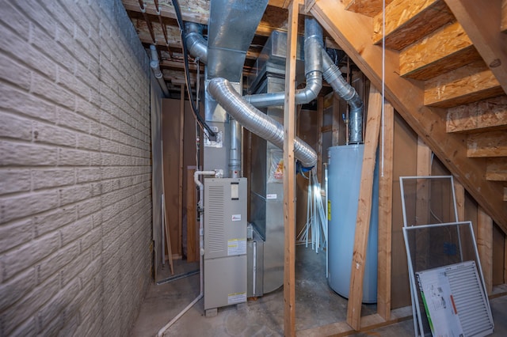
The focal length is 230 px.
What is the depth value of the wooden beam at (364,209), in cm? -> About 177.8 centimetres.
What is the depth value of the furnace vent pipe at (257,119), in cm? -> About 181.7 centimetres.
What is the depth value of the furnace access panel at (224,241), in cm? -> About 196.3 centimetres.
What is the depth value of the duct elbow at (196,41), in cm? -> About 190.0 centimetres.
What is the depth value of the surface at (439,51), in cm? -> About 140.5 centimetres.
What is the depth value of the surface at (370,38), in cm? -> About 157.1 centimetres.
